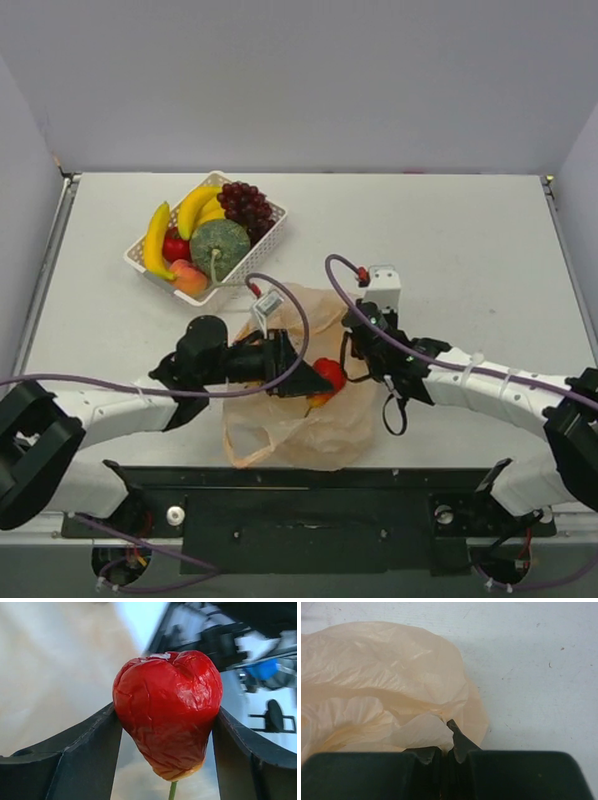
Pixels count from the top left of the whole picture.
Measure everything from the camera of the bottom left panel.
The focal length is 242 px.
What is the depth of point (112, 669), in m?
0.339
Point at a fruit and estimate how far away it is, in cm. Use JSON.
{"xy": [167, 706], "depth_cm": 10.7}
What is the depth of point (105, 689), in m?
0.319
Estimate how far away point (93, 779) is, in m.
0.095
